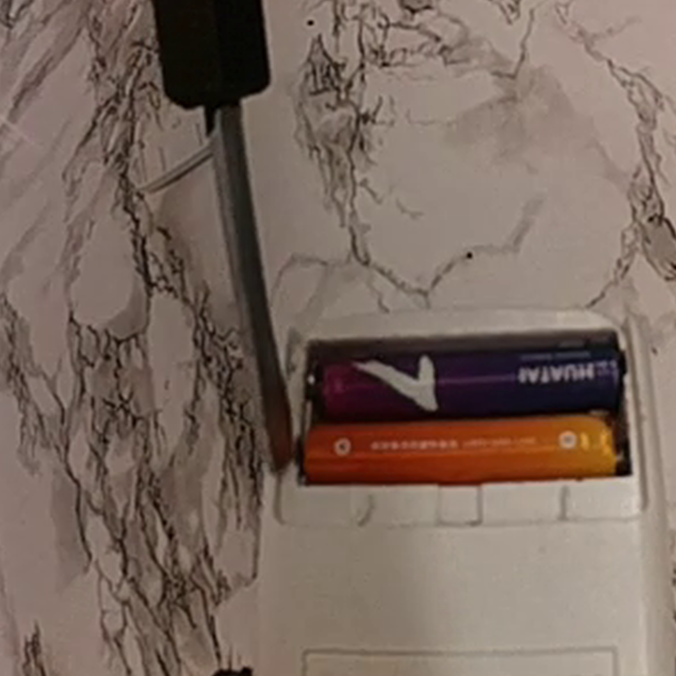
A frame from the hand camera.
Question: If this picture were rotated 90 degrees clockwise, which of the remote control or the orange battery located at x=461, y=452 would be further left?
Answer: the remote control

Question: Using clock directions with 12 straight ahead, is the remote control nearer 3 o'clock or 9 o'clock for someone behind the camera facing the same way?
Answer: 3 o'clock

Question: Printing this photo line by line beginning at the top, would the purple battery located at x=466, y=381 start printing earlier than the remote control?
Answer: yes

